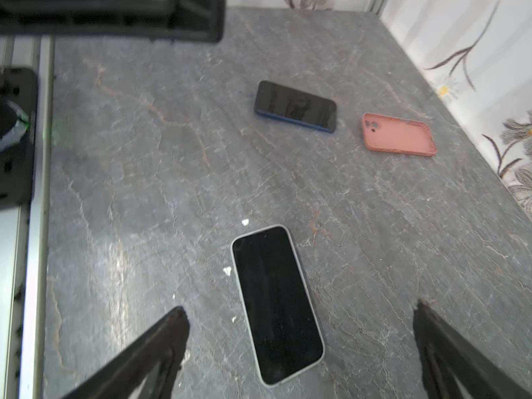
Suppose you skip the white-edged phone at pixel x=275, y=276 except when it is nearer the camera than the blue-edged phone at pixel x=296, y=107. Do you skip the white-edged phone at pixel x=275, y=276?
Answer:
no
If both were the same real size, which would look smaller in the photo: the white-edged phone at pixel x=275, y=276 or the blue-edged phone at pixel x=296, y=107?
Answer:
the blue-edged phone
